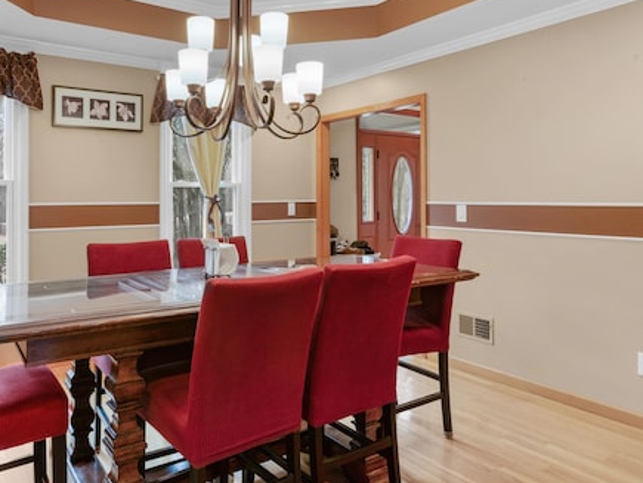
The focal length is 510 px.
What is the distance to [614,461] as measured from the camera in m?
2.52

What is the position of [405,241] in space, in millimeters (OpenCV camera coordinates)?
(507, -4, 3103)

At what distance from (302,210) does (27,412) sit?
3.63m

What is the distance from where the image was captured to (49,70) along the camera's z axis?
142 inches

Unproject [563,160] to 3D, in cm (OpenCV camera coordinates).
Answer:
(147, -50, 313)

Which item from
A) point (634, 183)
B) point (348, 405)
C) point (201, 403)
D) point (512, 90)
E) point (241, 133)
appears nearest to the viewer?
point (201, 403)

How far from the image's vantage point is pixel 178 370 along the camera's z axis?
2.01 m

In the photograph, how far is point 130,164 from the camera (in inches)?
158

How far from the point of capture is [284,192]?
4917mm

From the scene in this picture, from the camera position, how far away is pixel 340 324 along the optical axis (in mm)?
1813

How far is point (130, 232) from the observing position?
160 inches

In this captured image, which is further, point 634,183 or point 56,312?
point 634,183

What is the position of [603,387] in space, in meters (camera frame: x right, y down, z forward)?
(1.61, 0.83, 3.01)

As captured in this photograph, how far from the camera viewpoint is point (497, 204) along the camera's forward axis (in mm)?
3502

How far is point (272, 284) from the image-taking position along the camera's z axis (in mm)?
1499

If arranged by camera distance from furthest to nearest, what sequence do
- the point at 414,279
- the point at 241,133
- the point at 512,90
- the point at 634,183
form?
1. the point at 241,133
2. the point at 512,90
3. the point at 634,183
4. the point at 414,279

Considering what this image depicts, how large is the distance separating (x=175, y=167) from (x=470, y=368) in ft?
9.39

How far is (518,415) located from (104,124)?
3.52 meters

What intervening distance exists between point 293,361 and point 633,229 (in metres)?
2.19

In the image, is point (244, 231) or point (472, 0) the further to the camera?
point (244, 231)

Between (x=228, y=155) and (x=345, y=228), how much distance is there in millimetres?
1930

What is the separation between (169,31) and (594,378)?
11.6 ft
